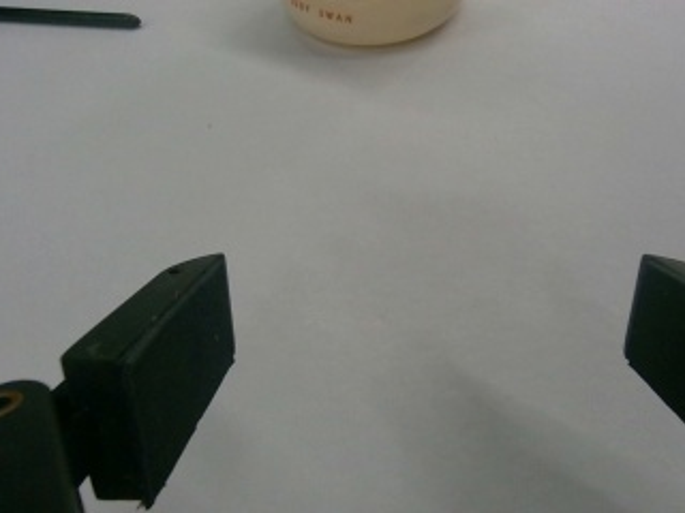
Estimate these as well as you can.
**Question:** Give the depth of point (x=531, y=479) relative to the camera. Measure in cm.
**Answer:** 12.2

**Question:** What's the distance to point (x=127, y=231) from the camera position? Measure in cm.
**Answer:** 19.0

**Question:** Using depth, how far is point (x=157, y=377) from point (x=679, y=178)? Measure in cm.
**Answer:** 19.4

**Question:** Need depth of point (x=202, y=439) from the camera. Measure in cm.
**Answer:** 14.0

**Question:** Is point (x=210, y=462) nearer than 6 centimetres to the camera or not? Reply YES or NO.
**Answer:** NO

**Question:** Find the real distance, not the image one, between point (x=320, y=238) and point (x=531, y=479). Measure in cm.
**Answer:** 10.5

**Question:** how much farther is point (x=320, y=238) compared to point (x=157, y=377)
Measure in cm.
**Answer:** 10.7

